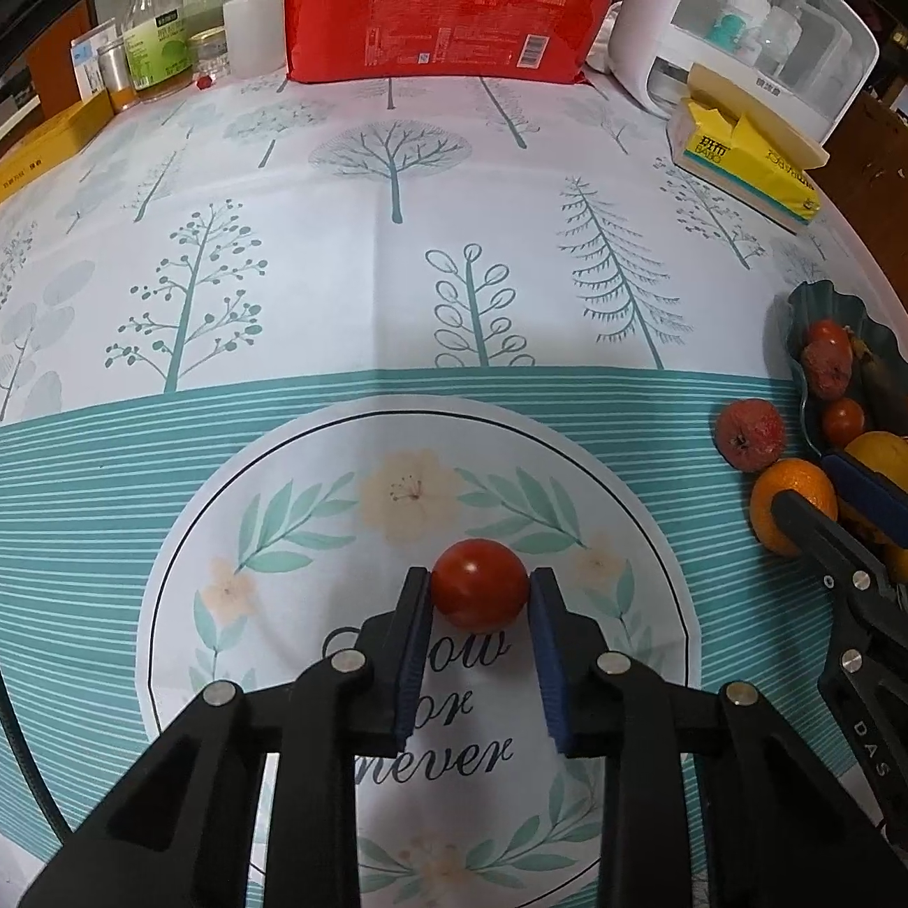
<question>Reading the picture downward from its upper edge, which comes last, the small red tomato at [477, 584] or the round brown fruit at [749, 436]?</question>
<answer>The small red tomato</answer>
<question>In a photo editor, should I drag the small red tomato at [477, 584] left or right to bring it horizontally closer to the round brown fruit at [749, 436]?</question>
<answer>Right</answer>
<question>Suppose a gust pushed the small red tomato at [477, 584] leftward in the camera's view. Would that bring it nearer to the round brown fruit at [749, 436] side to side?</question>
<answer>No</answer>
